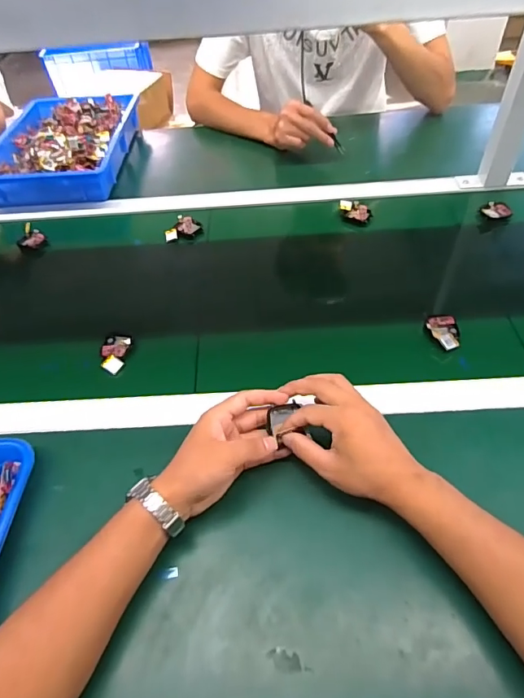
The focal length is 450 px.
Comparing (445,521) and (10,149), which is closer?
(445,521)

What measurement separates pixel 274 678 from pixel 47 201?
2.562ft

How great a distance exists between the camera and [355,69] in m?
0.95

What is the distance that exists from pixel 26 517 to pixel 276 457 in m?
0.25

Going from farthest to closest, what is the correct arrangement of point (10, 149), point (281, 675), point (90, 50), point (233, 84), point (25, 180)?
point (233, 84), point (90, 50), point (10, 149), point (25, 180), point (281, 675)

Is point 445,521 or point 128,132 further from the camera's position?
point 128,132

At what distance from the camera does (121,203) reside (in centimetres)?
82.5

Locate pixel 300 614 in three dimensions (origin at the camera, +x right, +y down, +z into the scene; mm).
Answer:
(33, 226, 385)

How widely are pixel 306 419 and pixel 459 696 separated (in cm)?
24.2

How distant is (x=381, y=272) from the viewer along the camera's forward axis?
3.511 ft

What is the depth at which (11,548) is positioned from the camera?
418 mm

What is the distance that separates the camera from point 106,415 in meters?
0.72

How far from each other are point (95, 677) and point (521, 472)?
430mm

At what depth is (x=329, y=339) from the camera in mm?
630

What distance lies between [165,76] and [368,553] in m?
2.43

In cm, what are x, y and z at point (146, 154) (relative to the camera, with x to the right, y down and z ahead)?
(-24.9, -42.2, 97.9)

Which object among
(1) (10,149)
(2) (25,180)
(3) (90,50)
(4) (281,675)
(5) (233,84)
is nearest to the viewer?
(4) (281,675)

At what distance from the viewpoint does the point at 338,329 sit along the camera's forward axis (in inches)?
24.76

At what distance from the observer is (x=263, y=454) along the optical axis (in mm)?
429

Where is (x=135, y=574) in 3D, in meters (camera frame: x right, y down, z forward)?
(-0.106, 0.189, 0.378)

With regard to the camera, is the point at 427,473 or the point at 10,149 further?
the point at 10,149

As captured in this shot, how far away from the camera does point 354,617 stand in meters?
0.38

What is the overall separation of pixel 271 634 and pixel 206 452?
16.1cm
